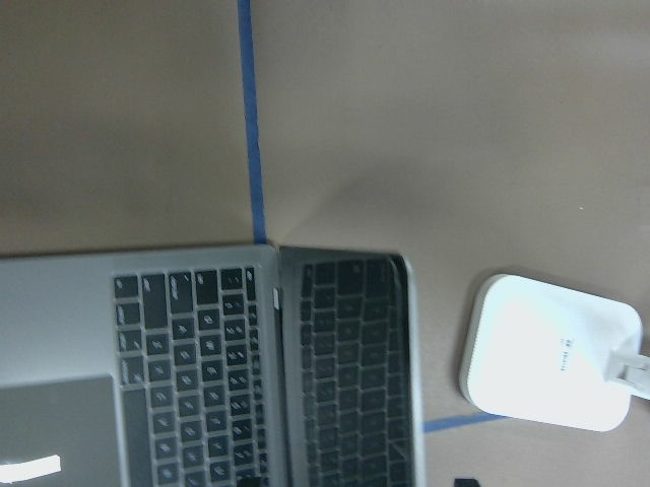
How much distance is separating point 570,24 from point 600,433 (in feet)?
1.270

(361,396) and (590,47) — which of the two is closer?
(361,396)

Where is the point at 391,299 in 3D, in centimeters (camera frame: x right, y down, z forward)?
(2.6, 2.1, 18.6)

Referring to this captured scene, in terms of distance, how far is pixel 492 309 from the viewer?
40.8 cm

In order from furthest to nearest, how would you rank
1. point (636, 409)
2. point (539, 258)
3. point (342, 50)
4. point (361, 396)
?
1. point (636, 409)
2. point (539, 258)
3. point (342, 50)
4. point (361, 396)

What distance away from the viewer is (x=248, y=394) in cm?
36.4

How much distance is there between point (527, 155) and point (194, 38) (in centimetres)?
29.9

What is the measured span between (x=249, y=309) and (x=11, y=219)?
0.582ft

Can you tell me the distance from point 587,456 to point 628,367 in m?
0.098

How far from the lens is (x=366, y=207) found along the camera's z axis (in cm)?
39.0

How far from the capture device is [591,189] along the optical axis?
443 millimetres

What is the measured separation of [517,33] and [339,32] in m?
0.166

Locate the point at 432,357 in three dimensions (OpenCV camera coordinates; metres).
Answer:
(0.092, 0.096, 0.407)

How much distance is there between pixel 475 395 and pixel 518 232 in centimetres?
14.8

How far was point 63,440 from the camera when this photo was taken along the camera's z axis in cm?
33.4

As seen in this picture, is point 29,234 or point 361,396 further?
point 29,234

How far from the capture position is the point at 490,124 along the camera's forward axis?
41.7cm

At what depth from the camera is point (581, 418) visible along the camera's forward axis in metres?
0.428

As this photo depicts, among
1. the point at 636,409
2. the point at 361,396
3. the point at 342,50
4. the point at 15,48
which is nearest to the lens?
the point at 361,396

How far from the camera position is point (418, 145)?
0.401m

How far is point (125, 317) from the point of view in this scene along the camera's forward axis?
1.124 feet

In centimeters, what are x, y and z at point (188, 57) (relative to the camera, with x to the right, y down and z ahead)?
(-10.3, -14.2, 35.5)
